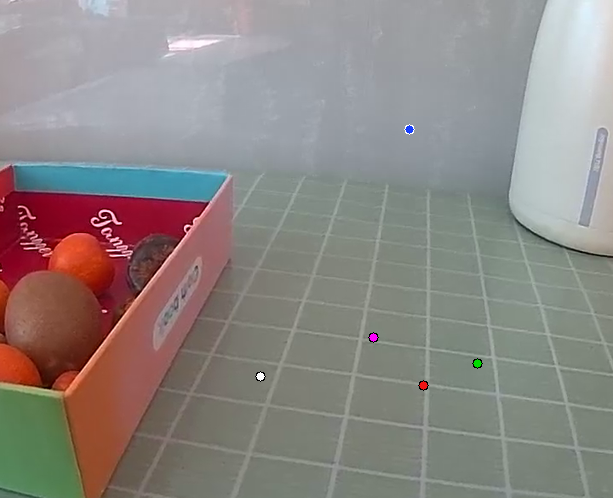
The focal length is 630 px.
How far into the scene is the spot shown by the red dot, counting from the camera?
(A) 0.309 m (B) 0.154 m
(A)
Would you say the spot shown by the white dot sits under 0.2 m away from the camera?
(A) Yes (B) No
(B)
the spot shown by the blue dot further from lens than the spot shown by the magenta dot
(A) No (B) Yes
(B)
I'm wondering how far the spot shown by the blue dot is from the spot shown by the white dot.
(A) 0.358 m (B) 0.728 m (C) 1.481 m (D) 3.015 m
(A)
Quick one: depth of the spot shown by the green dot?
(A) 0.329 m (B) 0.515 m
(A)
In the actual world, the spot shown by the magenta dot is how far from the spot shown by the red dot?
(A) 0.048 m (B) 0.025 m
(A)
